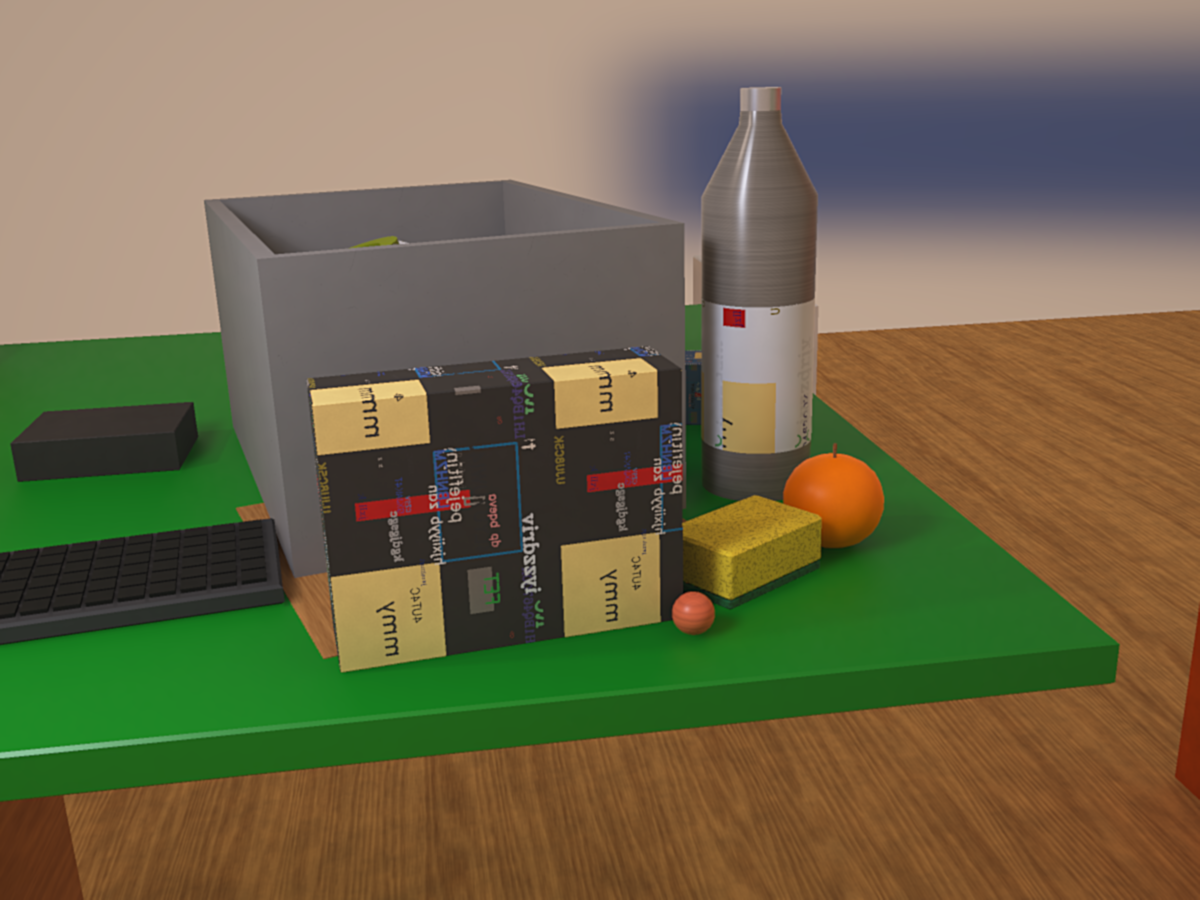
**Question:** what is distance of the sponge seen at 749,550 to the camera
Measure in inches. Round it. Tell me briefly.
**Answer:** About 30 inches.

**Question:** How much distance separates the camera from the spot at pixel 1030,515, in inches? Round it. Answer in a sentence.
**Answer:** It's roughly 134 inches from the lens.

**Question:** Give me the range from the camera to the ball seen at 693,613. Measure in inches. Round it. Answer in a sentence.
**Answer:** It's 28 inches away.

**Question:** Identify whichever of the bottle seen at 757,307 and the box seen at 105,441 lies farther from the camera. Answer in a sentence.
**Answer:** The box sits farther back.

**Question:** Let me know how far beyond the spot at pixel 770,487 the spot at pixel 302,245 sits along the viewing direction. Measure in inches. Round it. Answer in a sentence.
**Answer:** That's about 8 inches.

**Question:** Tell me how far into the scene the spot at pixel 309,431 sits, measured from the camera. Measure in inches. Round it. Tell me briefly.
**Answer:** Somewhere near 31 inches.

